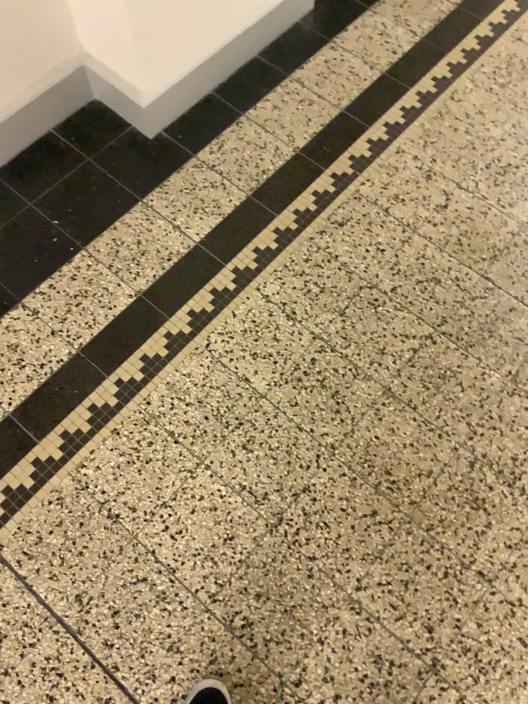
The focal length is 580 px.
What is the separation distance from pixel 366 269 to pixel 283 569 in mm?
743

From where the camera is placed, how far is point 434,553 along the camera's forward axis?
119 cm

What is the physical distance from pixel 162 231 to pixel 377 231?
0.56 meters

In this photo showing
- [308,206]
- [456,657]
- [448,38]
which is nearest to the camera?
[456,657]

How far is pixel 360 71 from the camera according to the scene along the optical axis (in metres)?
1.76

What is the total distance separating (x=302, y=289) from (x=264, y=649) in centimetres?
80

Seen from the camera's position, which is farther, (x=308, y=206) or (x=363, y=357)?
(x=308, y=206)

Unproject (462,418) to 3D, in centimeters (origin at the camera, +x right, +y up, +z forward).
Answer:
(45, -16, 131)

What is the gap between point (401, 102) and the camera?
171cm

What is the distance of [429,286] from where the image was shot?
146 cm

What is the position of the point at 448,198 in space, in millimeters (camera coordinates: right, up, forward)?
(502, 398, 1572)

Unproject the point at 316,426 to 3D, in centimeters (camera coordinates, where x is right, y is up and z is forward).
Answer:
(12, -18, 130)

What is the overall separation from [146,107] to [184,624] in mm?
1268

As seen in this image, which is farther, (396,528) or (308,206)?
(308,206)

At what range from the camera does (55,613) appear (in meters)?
1.14

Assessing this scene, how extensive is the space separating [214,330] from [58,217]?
53 centimetres

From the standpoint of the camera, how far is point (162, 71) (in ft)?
4.99

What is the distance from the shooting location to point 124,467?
49.6 inches

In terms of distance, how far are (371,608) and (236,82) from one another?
146 centimetres

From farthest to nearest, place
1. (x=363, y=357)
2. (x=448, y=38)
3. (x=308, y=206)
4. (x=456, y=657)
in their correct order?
(x=448, y=38) → (x=308, y=206) → (x=363, y=357) → (x=456, y=657)

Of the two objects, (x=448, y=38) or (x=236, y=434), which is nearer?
(x=236, y=434)

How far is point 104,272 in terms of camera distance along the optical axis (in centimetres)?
146

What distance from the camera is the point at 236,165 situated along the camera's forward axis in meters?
1.61
